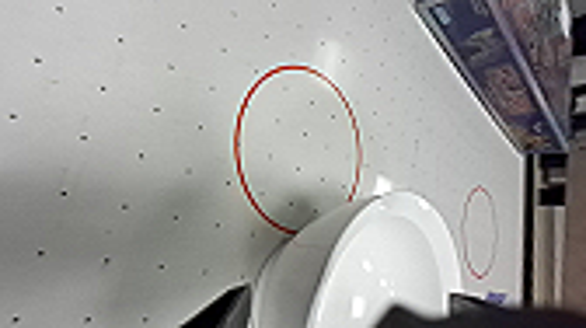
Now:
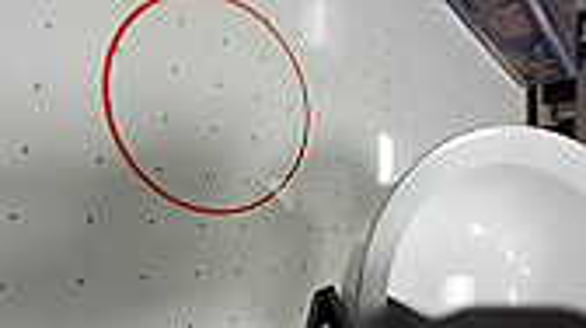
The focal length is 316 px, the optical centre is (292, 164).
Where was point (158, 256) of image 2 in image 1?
[253, 261]
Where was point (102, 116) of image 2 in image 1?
[231, 151]
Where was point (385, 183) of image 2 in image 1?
hidden
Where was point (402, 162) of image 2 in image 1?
hidden
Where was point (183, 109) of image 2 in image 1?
[280, 151]
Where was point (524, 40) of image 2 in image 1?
[527, 117]
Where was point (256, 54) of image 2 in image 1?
[329, 114]
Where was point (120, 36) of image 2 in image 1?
[249, 96]
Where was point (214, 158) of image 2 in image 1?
[295, 190]
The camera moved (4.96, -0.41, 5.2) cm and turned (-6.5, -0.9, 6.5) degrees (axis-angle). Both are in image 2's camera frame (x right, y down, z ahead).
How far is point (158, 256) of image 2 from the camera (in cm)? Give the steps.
Match in image 1: (253, 261)
Lens distortion: small
With the camera's turn undone = (253, 261) rotated by (6.5, 0.9, -6.5) degrees = (268, 226)
Disparity in x = 268 - 158 = 110 px
Pixels from centre = 268 - 292 = -24 px
Depth = (focal length · move right - pixels from centre · move ahead) / disparity = (316 · 4.96 - (-24) · 5.2) / 110 = (1567.36 - (-124.8)) / 110 = 1692.16 / 110 = 15.4 cm
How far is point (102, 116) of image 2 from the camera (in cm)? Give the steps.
Match in image 1: (231, 151)
Lens distortion: small
With the camera's turn undone = (231, 151) rotated by (6.5, 0.9, -6.5) degrees = (232, 122)
Disparity in x = 232 - 102 = 130 px
Pixels from centre = 232 - 292 = -60 px
Depth = (focal length · move right - pixels from centre · move ahead) / disparity = (316 · 4.96 - (-60) · 5.2) / 130 = (1567.36 - (-312)) / 130 = 1879.36 / 130 = 14.5 cm
